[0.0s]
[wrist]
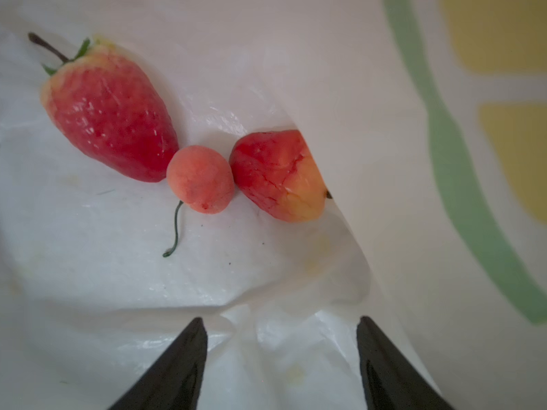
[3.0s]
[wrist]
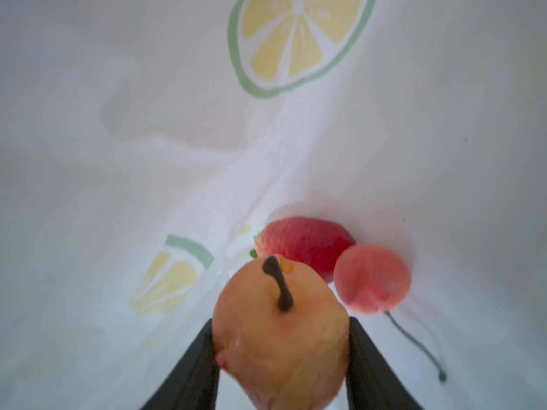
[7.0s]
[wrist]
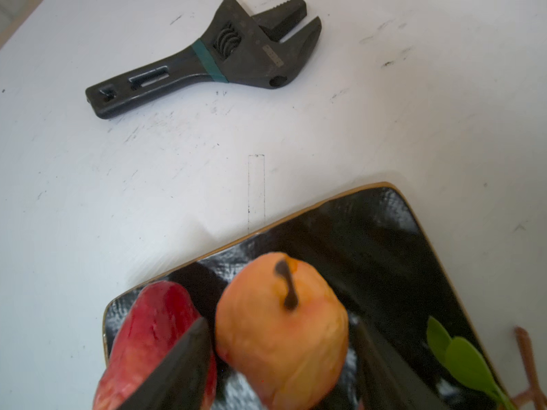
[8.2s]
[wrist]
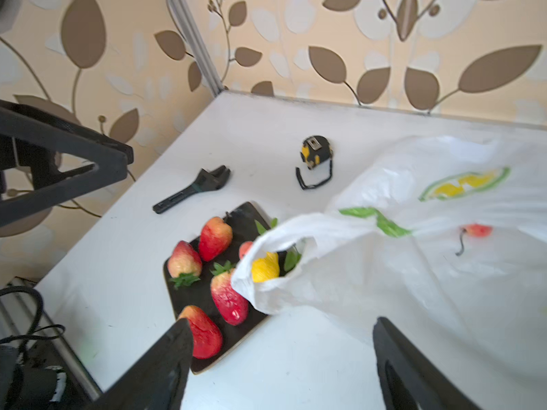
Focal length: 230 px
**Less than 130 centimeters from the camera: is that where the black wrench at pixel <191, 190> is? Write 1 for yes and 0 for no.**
1

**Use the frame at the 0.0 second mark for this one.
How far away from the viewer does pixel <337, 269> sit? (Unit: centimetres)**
17.1 centimeters or so.

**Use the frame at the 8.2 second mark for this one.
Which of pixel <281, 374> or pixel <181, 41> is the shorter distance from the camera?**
Looks like pixel <281, 374>.

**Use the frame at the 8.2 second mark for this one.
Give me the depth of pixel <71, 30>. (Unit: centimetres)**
Looks like 50.7 centimeters.

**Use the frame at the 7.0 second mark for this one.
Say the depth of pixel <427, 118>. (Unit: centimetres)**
Its depth is about 15.0 centimeters.

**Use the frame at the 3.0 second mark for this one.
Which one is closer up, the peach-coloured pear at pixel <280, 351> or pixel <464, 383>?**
The peach-coloured pear at pixel <280, 351> is in front.

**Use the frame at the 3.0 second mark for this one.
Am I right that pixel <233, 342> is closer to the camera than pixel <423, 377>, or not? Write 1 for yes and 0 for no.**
1

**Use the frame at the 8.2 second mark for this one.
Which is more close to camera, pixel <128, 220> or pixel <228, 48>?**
Should be pixel <128, 220>.

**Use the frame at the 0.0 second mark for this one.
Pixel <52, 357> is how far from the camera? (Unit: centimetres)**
13.7 centimeters from the camera.

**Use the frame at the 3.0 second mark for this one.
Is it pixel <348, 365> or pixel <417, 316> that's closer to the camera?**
Pixel <348, 365> is nearer.

